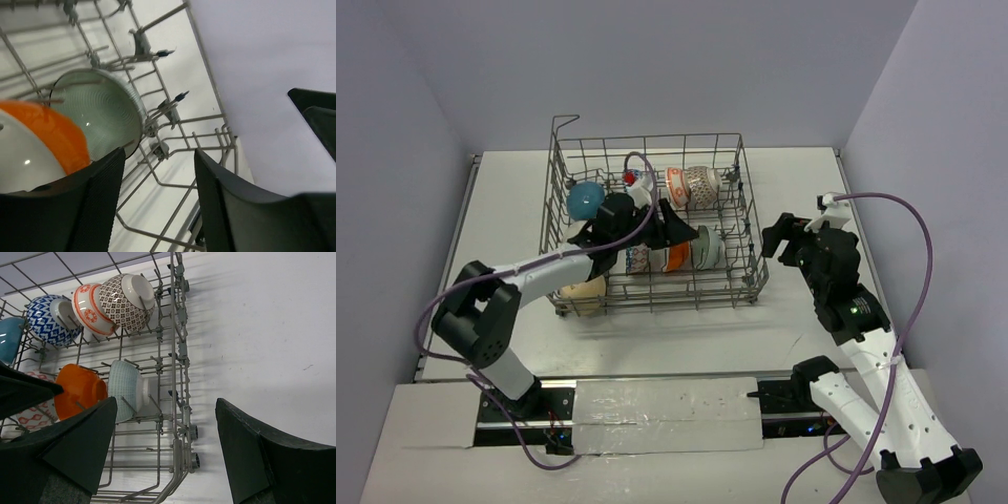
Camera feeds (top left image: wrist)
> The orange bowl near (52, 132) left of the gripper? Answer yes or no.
Yes.
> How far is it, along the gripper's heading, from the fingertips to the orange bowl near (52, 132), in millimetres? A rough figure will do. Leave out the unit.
7
